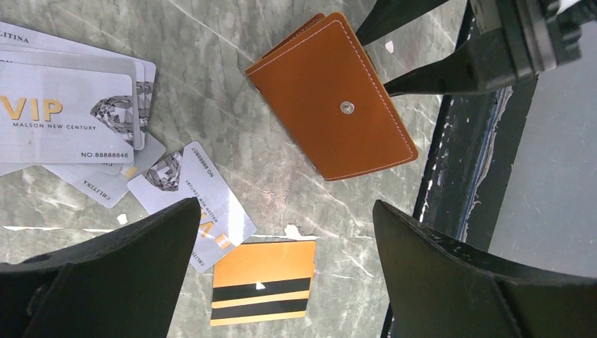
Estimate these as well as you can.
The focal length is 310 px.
Looking down the gripper's axis, the fingertips are behind the card holder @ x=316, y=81 by 8.0 centimeters.
Compared with the jaws, the card holder is off to the right.
